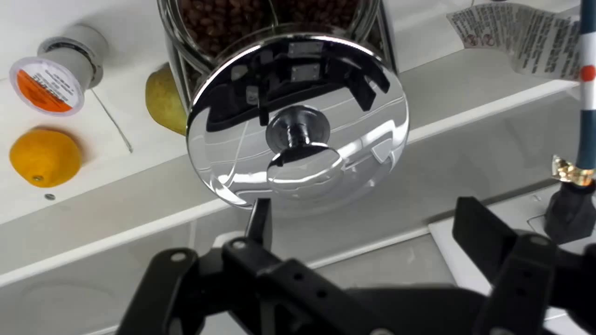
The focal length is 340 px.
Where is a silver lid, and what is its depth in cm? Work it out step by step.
Pixel: (299, 120)
Opposite edges: (193, 102), (404, 145)
Size in the image = √((404 − 193)² + (145 − 102)²) = 215 px
True size ≈ 12.2 cm
Distance from the camera = focal length × true size ÷ size in the image = 340 × 12.2 ÷ 215 = 19.3 cm
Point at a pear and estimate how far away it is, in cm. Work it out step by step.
Pixel: (162, 98)
Opposite edges: (153, 72), (173, 130)
Size in the image = √((173 − 153)² + (130 − 72)²) = 61 px
True size ≈ 5.9 cm
Distance from the camera = focal length × true size ÷ size in the image = 340 × 5.9 ÷ 61 = 32.9 cm
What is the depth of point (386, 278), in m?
0.258
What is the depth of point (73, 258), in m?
0.399
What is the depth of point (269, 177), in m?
0.209
